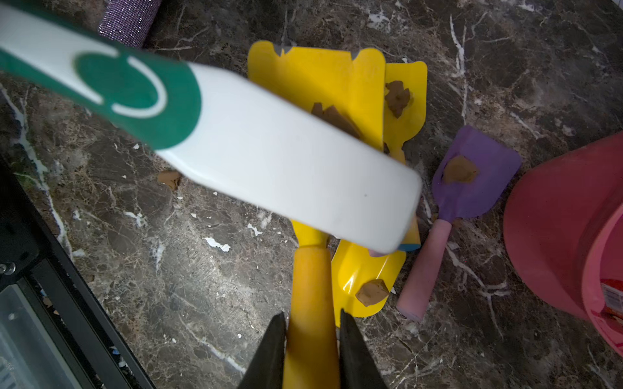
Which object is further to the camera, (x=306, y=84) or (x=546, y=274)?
(x=546, y=274)

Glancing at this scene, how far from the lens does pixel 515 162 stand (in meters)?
0.23

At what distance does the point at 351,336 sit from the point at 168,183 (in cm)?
26.0

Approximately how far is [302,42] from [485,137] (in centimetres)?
24.0

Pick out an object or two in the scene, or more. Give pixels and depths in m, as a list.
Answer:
- purple trowel (490,172): 0.238 m

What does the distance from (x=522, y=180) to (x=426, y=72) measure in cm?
15.4

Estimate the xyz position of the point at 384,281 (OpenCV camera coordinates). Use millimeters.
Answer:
(80, 81, 232)

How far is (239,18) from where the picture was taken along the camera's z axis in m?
0.28

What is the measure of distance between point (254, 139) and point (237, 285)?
0.711 feet

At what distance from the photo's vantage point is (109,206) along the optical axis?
0.26 metres

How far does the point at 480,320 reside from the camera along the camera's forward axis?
0.782ft

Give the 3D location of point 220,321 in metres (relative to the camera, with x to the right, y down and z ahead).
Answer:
(-0.096, 0.125, 0.240)

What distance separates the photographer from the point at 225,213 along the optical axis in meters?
0.25

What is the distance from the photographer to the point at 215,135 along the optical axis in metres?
0.06

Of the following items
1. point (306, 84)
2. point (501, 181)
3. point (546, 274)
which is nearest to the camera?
point (306, 84)

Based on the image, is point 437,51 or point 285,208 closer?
point 285,208

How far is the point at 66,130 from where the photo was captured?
0.27 m

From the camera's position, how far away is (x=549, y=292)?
0.21 metres
